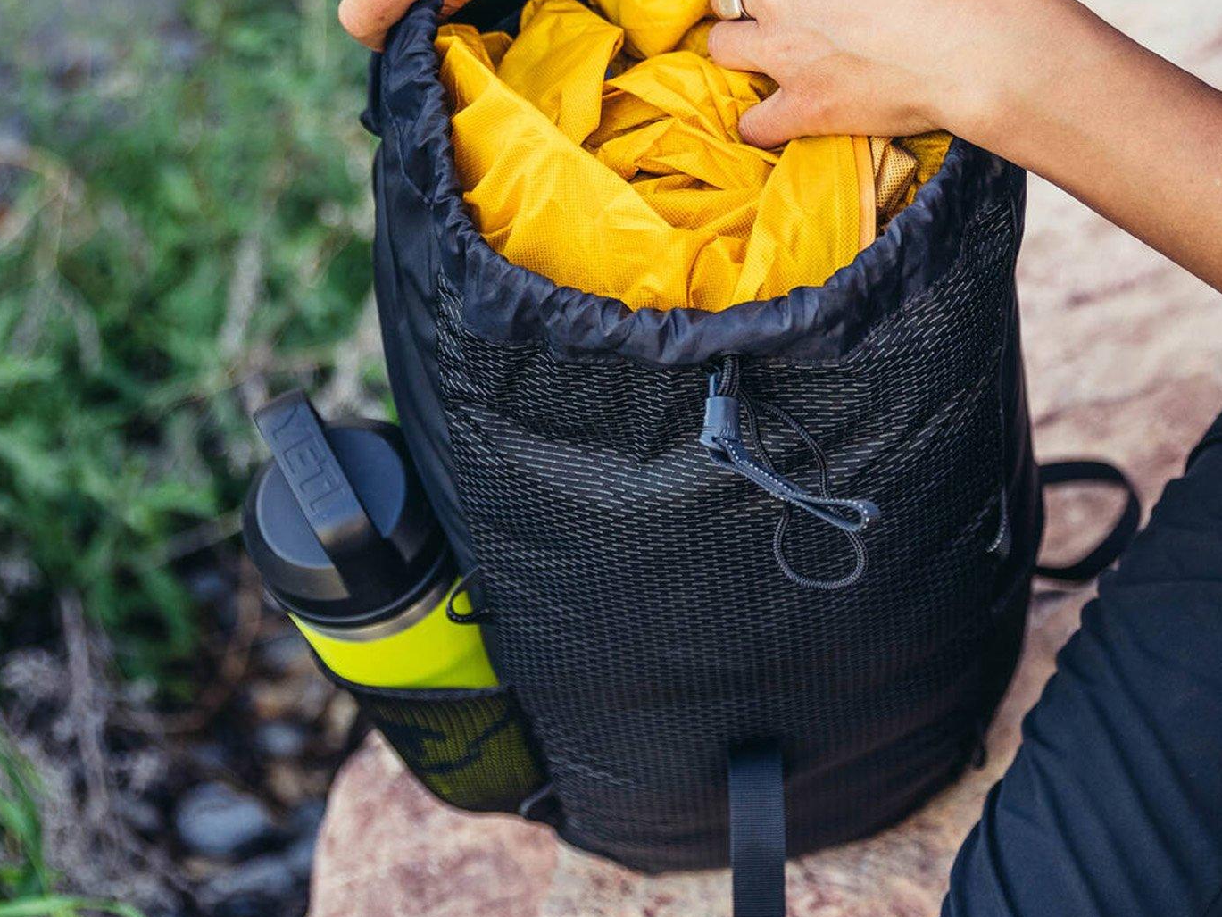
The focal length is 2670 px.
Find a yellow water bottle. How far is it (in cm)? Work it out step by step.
Location: (361, 554)
Opposite edges: (269, 404), (452, 688)
Size in pixels = sqrt((452 - 269)**2 + (688 - 404)**2) = 338 px
Actual size ~ 13.9 cm
Depth = focal length * actual size / size in pixels = 2670 * 13.9 / 338 = 109.8 cm
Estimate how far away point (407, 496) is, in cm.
110.2
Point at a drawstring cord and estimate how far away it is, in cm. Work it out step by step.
Location: (777, 484)
Opposite edges: (708, 379), (861, 575)
Size in pixels = sqrt((861 - 708)**2 + (575 - 379)**2) = 249 px
Actual size ~ 9.0 cm
Depth = focal length * actual size / size in pixels = 2670 * 9.0 / 249 = 96.5 cm
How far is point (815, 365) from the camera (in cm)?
97.7
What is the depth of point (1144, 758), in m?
1.066
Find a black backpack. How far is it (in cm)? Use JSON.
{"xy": [715, 486], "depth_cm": 100.7}
